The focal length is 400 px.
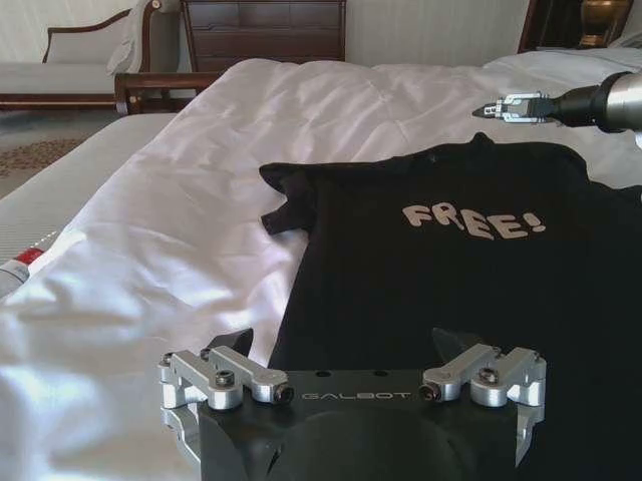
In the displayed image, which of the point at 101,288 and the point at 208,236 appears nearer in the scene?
the point at 101,288

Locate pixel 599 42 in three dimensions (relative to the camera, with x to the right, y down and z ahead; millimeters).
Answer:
(1561, -1150, 2219)

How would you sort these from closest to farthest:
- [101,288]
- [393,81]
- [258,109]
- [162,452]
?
[162,452] → [101,288] → [258,109] → [393,81]

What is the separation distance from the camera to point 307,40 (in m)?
2.89

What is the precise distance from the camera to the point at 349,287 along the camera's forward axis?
0.36m

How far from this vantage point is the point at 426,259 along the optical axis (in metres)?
0.41

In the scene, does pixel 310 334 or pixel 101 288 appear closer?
pixel 310 334

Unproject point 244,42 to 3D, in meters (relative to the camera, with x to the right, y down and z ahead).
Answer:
(-0.572, -1.484, 2.868)

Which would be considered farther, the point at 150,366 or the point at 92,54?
the point at 92,54

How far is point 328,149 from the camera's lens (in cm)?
70.0

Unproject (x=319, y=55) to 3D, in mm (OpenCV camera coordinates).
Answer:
(-24, -1423, 2944)

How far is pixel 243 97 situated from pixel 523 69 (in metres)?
1.10

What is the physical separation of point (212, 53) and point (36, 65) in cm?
139.2

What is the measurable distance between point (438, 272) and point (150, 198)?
0.34 metres

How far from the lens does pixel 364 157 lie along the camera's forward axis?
668 mm

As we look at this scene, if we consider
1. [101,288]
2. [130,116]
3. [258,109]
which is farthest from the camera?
[130,116]

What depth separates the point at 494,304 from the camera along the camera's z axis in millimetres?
363

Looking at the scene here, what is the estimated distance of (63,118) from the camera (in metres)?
3.14

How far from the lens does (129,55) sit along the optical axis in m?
2.73

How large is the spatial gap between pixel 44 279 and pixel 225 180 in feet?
0.92

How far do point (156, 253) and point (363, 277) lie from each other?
0.20 meters

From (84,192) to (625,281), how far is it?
1067 mm

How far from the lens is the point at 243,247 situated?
445mm
